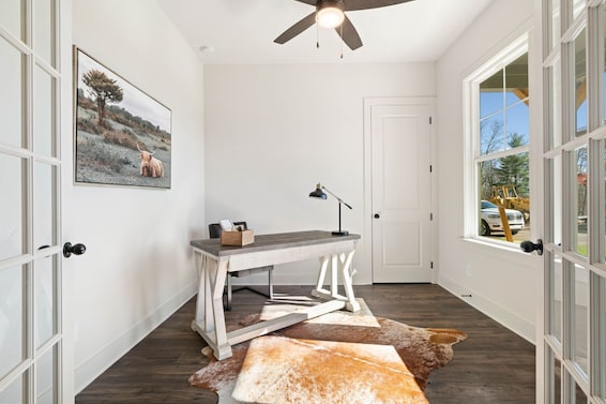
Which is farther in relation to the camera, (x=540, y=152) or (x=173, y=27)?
(x=173, y=27)

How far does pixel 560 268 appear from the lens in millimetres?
1092

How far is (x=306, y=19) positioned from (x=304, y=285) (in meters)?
2.87

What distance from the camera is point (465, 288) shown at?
325 cm

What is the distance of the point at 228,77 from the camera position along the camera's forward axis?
3933 millimetres

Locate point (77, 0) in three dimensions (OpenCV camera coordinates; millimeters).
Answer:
(-1282, -1148, 1778)

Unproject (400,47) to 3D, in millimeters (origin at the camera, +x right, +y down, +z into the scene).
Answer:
(1121, -1758, 3479)

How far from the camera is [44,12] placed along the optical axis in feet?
3.76

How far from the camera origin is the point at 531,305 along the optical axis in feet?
7.46

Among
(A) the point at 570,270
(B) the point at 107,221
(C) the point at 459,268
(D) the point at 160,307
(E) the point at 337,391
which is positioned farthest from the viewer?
(C) the point at 459,268

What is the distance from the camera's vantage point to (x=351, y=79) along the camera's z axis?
3895 mm

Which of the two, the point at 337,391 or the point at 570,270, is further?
the point at 337,391

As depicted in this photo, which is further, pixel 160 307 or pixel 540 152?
pixel 160 307

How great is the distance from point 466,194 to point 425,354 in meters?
1.82

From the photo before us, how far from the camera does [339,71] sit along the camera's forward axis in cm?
389

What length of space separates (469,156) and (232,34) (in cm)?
278

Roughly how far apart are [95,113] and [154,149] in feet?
2.34

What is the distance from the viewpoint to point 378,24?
3.00 m

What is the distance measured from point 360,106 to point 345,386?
10.4ft

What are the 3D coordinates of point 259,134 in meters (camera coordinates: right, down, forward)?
(-0.55, -0.86, 3.94)

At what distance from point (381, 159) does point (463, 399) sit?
2.77m

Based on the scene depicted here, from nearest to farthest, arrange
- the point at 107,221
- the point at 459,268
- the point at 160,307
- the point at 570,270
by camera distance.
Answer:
the point at 570,270 < the point at 107,221 < the point at 160,307 < the point at 459,268

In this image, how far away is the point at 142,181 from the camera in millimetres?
2461
